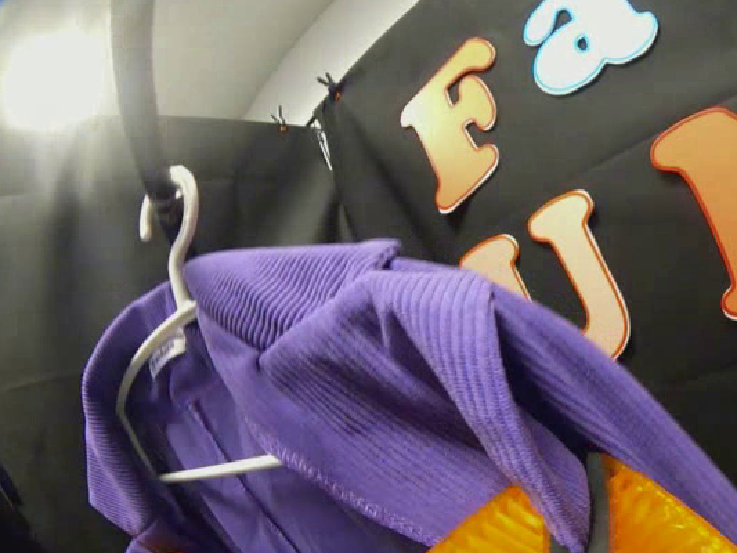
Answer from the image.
How far away from the viewer does pixel (249, 15) sit?
Around 177.2 cm.
Is pixel (560, 173) less than 100 cm from the camera? Return a boolean.
True
quick q: pixel (530, 470) under 6 cm from the cam? Return a boolean.
False
what is distance between pixel (560, 173) and pixel (369, 364)
Around 61.5 cm.
